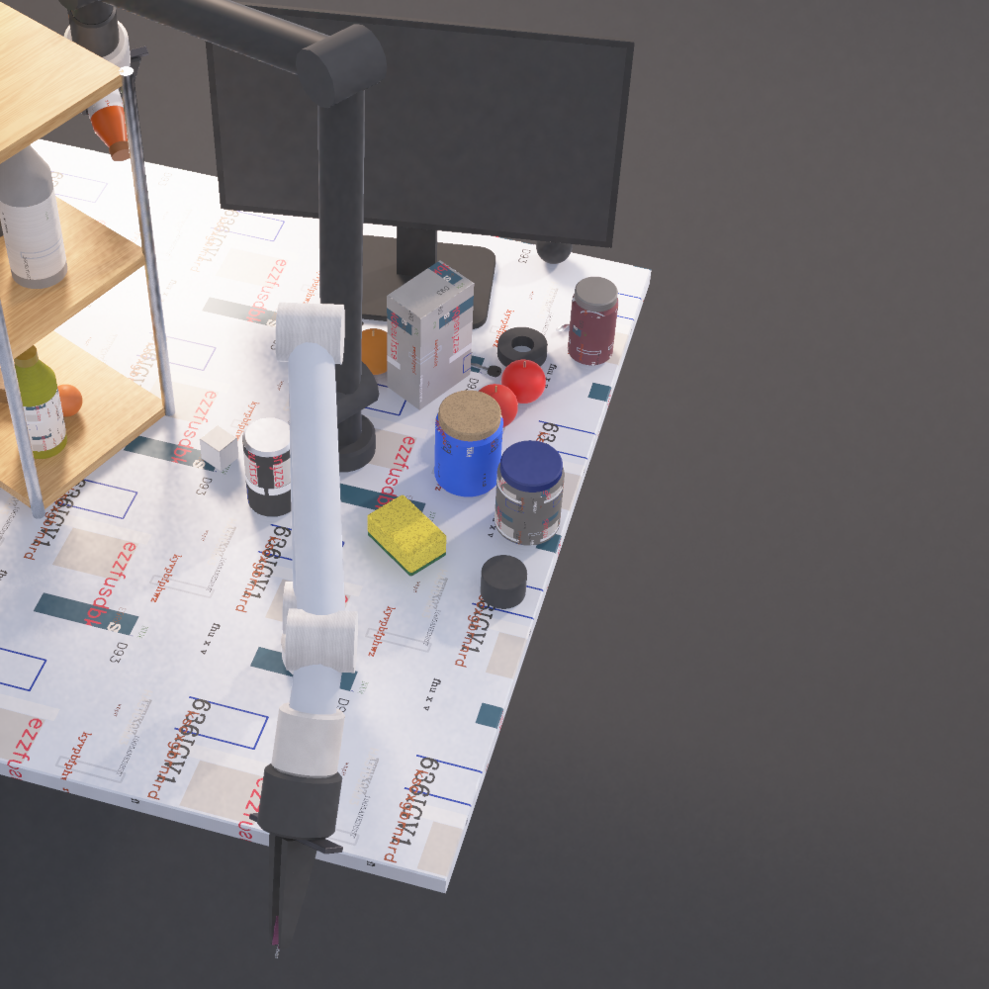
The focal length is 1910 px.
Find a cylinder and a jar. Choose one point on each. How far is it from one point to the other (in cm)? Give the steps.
Cylinder: at (503, 582), depth ≈ 232.9 cm
Jar: at (468, 443), depth ≈ 239.0 cm
Offset across the image ≈ 17.6 cm
Depth offset = 239.0 - 232.9 = 6.1 cm
Total distance = √(offset across the image² + depth offset²) = √(17.6² + 6.1²) = 18.6 cm
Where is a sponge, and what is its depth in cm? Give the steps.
Location: (406, 535)
Edges: (379, 508), (433, 561)
Apparent span = √((433 - 379)² + (561 - 508)²) = 76 px
Real span ≈ 9.6 cm
Distance from the camera = focal length · real span / apparent span = 1910 · 9.6 / 76 = 241.3 cm
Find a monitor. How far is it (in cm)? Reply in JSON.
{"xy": [438, 141], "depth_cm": 253.4}
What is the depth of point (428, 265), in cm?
271.2
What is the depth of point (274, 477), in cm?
237.2
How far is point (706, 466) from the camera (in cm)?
337.7
